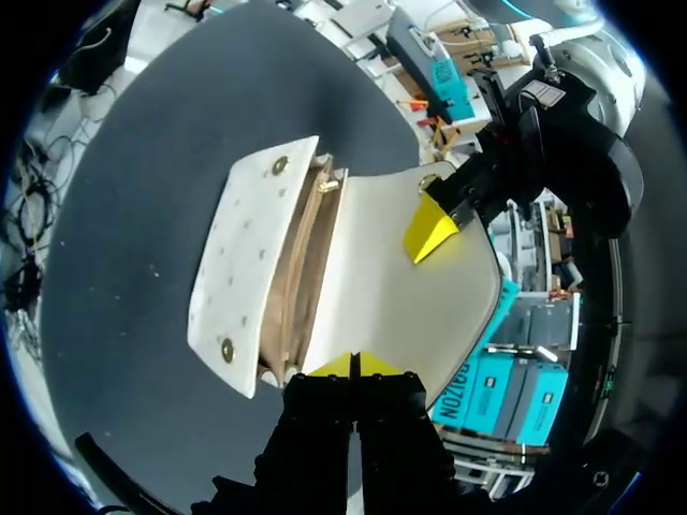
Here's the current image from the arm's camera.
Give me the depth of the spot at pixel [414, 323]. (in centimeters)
13.6 centimeters.
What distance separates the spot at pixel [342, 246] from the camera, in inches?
7.5 inches.
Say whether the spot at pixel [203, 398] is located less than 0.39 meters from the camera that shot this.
Yes.
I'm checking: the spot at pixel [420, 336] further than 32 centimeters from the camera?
No.
